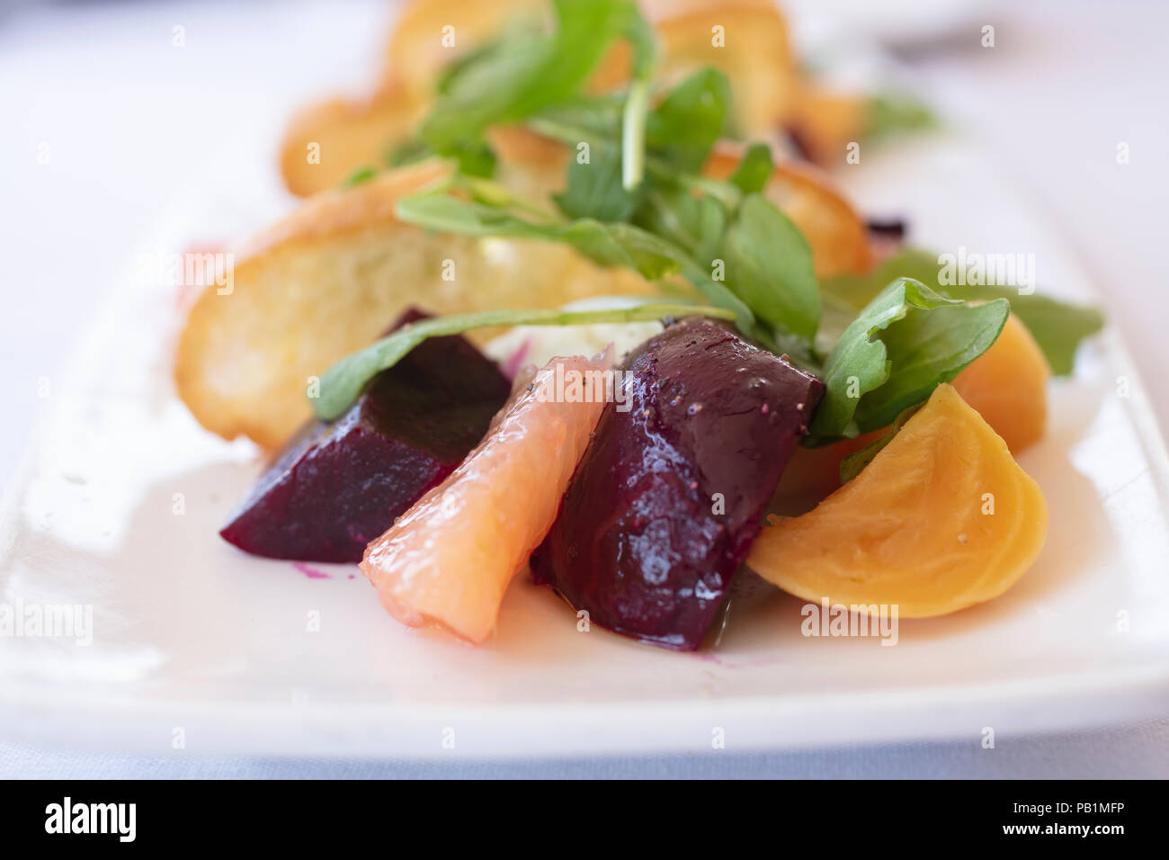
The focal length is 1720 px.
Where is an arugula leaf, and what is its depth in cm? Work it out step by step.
Pixel: (416, 333)
Opposite edges: (322, 378), (728, 311)
Apparent span = sqrt((728 - 322)**2 + (378 - 311)**2) = 411 px
Real span ~ 6.1 cm
Depth = focal length * real span / apparent span = 1720 * 6.1 / 411 = 25.5 cm
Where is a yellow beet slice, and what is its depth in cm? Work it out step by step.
Pixel: (915, 524)
Opposite edges: (768, 579), (1030, 479)
Apparent span = sqrt((1030 - 768)**2 + (579 - 479)**2) = 280 px
Real span ~ 3.7 cm
Depth = focal length * real span / apparent span = 1720 * 3.7 / 280 = 22.7 cm
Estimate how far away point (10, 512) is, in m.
0.249
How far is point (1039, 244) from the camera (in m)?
0.339
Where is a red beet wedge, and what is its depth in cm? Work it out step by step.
Pixel: (676, 483)
Opposite edges: (603, 626), (748, 345)
Apparent span = sqrt((748 - 603)**2 + (626 - 345)**2) = 316 px
Real span ~ 4.1 cm
Depth = focal length * real span / apparent span = 1720 * 4.1 / 316 = 22.3 cm
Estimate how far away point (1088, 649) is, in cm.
20.9
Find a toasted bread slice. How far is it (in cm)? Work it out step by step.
Pixel: (350, 298)
Opposite edges: (178, 361), (634, 273)
Apparent span = sqrt((634 - 178)**2 + (361 - 273)**2) = 464 px
Real span ~ 8.0 cm
Depth = focal length * real span / apparent span = 1720 * 8.0 / 464 = 29.7 cm
